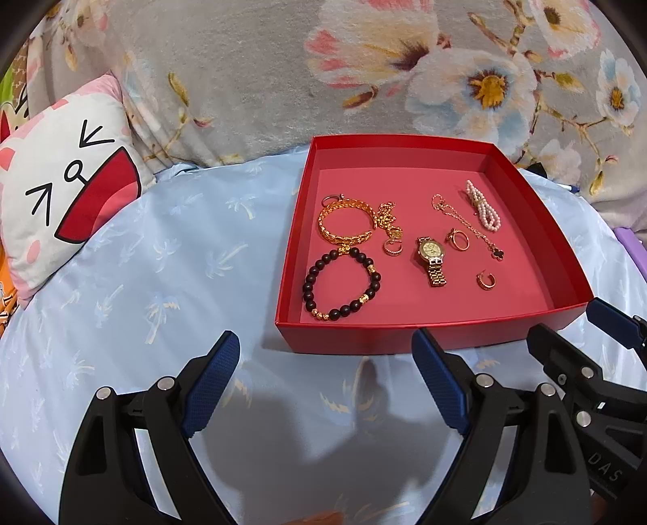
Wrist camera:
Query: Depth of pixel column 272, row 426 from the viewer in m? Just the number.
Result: 0.126
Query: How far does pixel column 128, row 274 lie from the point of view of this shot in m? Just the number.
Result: 0.222
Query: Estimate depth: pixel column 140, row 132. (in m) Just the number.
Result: 0.353
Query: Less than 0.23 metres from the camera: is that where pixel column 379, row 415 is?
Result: yes
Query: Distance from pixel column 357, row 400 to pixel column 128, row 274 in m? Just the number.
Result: 0.269
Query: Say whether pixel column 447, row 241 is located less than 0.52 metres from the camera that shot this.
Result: yes
